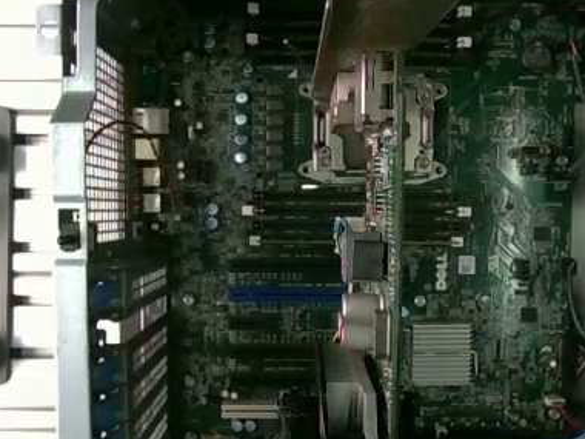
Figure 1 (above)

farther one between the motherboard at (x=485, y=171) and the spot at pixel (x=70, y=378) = the motherboard at (x=485, y=171)
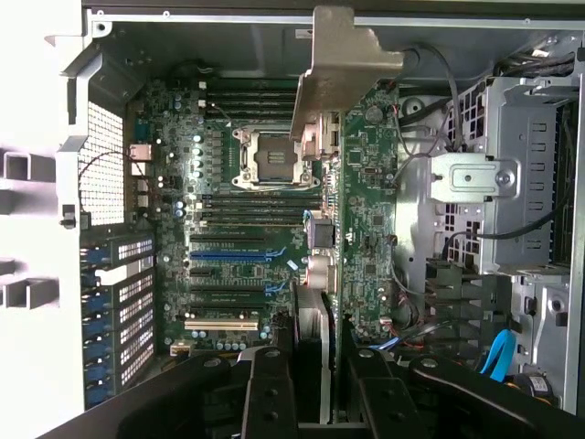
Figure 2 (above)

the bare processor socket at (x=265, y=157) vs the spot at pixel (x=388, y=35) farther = the bare processor socket at (x=265, y=157)
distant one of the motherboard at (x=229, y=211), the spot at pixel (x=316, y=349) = the motherboard at (x=229, y=211)
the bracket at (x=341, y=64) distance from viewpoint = 9.4 centimetres
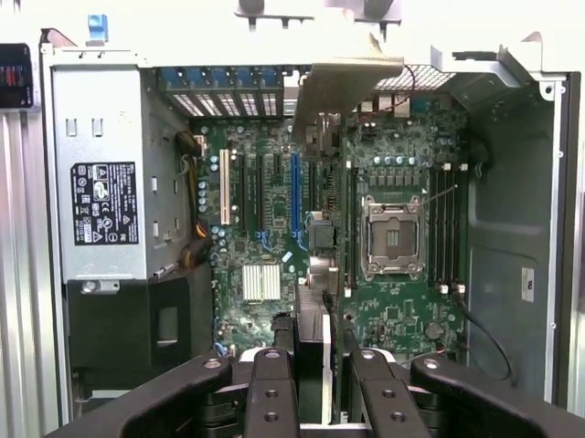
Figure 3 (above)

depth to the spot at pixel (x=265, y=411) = 7.8 centimetres
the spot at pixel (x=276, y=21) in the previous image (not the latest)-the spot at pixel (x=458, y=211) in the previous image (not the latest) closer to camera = the spot at pixel (x=276, y=21) in the previous image (not the latest)
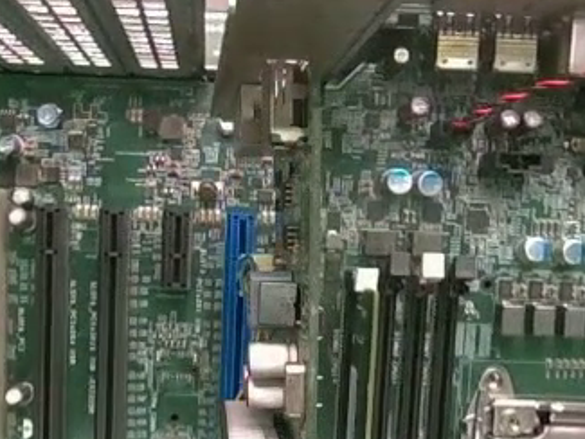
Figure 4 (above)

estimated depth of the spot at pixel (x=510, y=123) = 23.1 centimetres
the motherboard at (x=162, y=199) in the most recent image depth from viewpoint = 23.0 centimetres
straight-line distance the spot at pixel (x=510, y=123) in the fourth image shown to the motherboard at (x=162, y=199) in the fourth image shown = 11.2 centimetres
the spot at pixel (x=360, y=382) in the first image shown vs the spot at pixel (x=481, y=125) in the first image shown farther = the spot at pixel (x=481, y=125) in the first image shown
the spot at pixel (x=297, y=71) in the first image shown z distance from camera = 42.7 centimetres
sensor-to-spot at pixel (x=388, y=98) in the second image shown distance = 42.2 centimetres
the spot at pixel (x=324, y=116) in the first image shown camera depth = 42.3 centimetres
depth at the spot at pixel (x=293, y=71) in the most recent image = 12.4 centimetres
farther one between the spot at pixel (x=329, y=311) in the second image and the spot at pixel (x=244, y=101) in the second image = the spot at pixel (x=244, y=101) in the second image
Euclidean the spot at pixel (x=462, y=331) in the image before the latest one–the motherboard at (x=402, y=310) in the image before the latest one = 8.0 centimetres
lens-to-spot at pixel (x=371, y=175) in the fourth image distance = 23.8 centimetres
